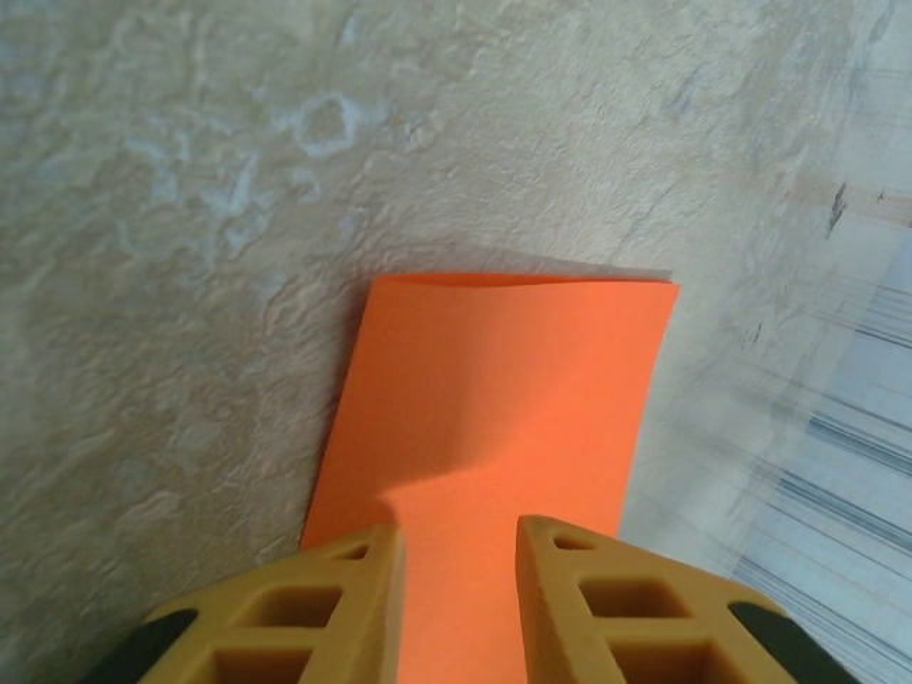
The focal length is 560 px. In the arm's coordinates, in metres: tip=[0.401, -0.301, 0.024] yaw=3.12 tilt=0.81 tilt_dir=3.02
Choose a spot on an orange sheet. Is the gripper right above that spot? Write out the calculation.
Orange sheet: at (492, 402)
Where the gripper would land: (431, 522)
Gap right in the picture ≈ 0.015 m
Gap up in the picture ≈ 0.018 m
Picture right, in the arm's axes = (cos(yaw), sin(yaw)) = (cos(3.12), sin(3.12)) = (-1.000, 0.022)
Picture up, in the arm's axes = (-sin(yaw), cos(yaw)) = (-0.022, -1.000)
Move = gap right · picture right + gap up · picture up = 0.015 · (-1.000, 0.022) + 0.018 · (-0.022, -1.000) = (-0.015, -0.018) m
Goal = tip + move = (0.401, -0.301) + (-0.015, -0.018) = (0.386, -0.319) m
Length of the move = √((-0.015)² + (-0.018)²) = 0.023 m
Lined up (within 0.02 m)? 0.023 ≥ 0.02, so no
